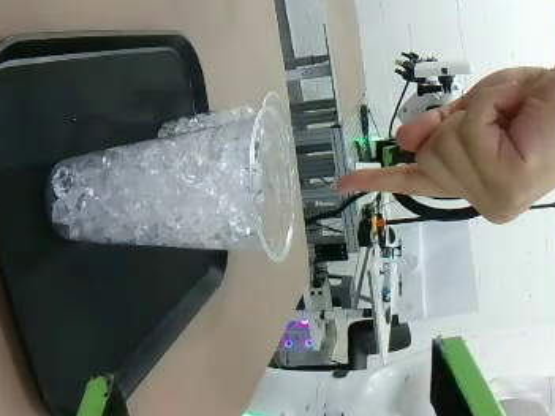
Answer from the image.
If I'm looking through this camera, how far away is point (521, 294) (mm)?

Approx. 4536 mm.

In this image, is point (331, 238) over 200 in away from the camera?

No.

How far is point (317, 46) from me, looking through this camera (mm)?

Approx. 4350 mm.

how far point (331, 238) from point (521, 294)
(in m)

Approx. 2.587 m.

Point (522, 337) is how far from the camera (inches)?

Approx. 173.6 in.

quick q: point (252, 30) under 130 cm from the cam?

Yes.

